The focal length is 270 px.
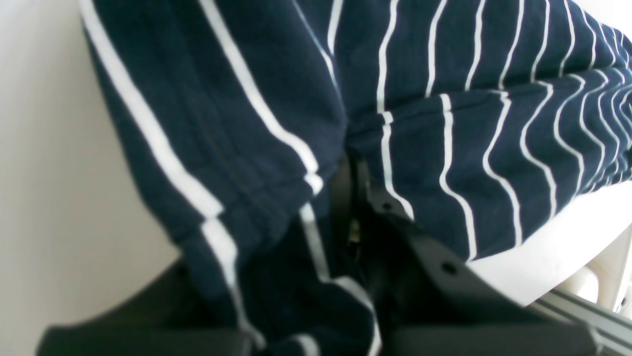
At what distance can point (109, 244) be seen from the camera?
10.1 cm

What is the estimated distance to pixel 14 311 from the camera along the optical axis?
0.092 meters

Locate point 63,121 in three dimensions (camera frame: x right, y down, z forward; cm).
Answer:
(-8.8, -2.0, 9.0)

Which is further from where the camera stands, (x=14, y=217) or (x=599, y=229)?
(x=599, y=229)

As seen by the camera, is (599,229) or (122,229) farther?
(599,229)

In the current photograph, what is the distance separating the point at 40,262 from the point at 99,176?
0.036 metres

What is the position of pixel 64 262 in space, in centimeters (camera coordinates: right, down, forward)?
(-9.3, 3.0, 9.6)

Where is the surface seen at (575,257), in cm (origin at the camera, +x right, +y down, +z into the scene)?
(24.5, 7.4, 25.5)

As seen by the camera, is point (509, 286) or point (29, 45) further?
point (509, 286)

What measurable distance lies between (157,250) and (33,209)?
0.041m

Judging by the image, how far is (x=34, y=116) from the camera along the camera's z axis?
3.42 inches

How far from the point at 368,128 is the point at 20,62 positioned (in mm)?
127

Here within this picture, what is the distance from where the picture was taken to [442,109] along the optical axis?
0.456 feet

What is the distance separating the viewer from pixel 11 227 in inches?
3.49

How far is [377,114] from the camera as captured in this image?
130mm

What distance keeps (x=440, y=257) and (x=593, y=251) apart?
0.326 meters

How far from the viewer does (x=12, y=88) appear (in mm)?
83

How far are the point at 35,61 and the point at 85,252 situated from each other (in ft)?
0.219

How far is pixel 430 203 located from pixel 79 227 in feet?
0.498

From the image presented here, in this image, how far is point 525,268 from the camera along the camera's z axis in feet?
0.712

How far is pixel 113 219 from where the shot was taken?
0.100 meters
